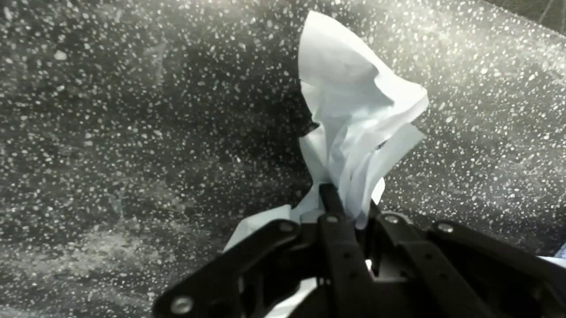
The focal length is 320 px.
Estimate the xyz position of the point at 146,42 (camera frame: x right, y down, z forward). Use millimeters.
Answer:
(-69, -59, 162)

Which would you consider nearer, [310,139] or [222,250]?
[310,139]

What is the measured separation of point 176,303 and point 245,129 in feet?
0.374

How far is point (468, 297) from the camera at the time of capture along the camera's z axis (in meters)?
0.078

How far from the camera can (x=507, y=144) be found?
205 mm

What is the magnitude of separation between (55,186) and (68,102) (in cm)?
5.0

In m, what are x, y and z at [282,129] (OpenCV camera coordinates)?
(-0.001, -0.018, 0.186)

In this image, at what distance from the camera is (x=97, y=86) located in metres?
0.167

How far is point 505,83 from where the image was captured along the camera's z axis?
0.190 meters

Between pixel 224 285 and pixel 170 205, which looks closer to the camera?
pixel 224 285

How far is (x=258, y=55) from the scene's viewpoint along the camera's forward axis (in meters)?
0.170

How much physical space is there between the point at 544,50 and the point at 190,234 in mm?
235

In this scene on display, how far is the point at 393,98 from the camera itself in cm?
14.1

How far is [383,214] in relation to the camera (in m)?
0.132

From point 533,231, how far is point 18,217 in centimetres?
33.7

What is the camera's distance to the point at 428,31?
0.573 feet
